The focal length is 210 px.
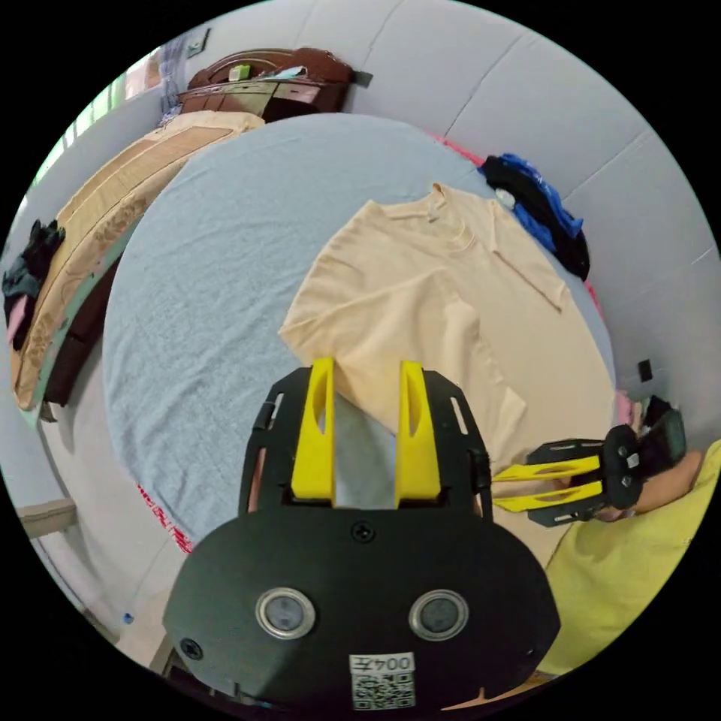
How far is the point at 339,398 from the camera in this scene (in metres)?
0.21

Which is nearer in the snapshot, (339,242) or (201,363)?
(201,363)

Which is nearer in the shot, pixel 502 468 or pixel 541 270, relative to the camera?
pixel 502 468

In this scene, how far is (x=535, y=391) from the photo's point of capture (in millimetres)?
284

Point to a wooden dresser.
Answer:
[270, 79]

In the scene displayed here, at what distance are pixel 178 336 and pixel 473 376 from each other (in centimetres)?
35.9

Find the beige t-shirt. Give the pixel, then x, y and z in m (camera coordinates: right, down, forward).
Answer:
(451, 300), at (0.123, -0.093, 0.275)

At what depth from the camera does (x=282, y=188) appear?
0.26m

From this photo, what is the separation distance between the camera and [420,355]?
23.5 cm

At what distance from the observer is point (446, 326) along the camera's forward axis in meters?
0.26

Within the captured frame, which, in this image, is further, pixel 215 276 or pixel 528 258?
pixel 528 258

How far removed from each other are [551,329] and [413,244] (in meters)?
0.36

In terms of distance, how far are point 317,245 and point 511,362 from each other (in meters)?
0.33

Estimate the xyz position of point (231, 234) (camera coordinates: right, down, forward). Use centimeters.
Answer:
(-17.9, -18.0, 22.0)

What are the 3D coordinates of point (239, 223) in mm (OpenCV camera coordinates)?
(-174, -203, 227)

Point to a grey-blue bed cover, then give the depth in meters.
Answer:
(218,248), 0.212 meters

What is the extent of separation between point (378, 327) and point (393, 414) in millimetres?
96

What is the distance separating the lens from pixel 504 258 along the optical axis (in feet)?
1.13

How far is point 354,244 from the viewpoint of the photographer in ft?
0.84

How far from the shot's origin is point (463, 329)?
0.27m
